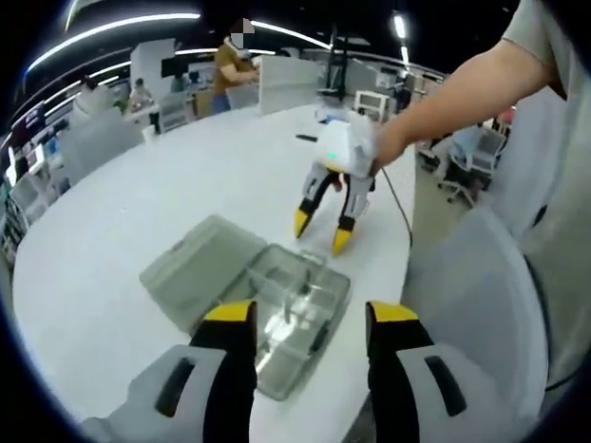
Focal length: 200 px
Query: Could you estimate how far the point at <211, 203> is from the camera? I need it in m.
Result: The depth is 0.402 metres.
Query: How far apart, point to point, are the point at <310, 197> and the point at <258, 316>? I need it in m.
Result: The distance is about 0.185 metres.
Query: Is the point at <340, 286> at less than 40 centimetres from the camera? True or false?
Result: true
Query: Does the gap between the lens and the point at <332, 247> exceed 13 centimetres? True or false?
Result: true
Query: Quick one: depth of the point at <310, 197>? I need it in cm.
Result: About 30.5 centimetres.
